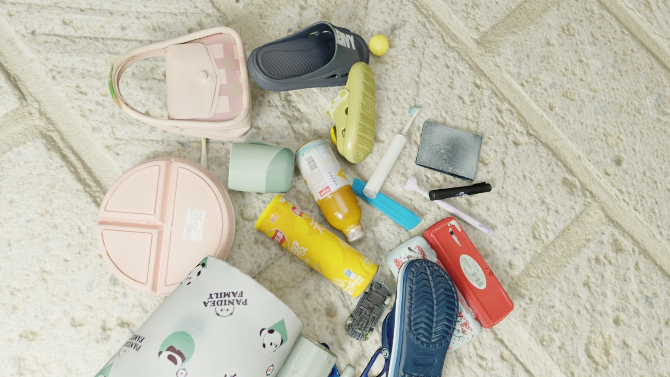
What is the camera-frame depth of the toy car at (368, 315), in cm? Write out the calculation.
Edges: (384, 283), (353, 337)
Actual span across the line of sight ≈ 10.6 cm
Apparent span = √((384 − 353)² + (337 − 283)²) = 62 px
Focal length ≈ 480 px
Distance = focal length × actual span ÷ apparent span = 480 × 10.6 ÷ 62 = 82.1 cm
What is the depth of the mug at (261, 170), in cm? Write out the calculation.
Edges: (228, 167), (294, 167)
Actual span across the line of sight ≈ 11.4 cm
Apparent span = 294 − 228 = 66 px
Distance = focal length × actual span ÷ apparent span = 480 × 11.4 ÷ 66 = 82.9 cm
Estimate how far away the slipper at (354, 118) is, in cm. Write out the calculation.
Edges: (356, 62), (356, 163)
Actual span across the line of sight ≈ 18.8 cm
Apparent span = 163 − 62 = 101 px
Distance = focal length × actual span ÷ apparent span = 480 × 18.8 ÷ 101 = 89.3 cm
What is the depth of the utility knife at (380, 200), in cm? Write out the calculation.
Edges: (348, 178), (416, 225)
Actual span across the line of sight ≈ 15.3 cm
Apparent span = √((416 − 348)² + (225 − 178)²) = 83 px
Distance = focal length × actual span ÷ apparent span = 480 × 15.3 ÷ 83 = 88.5 cm
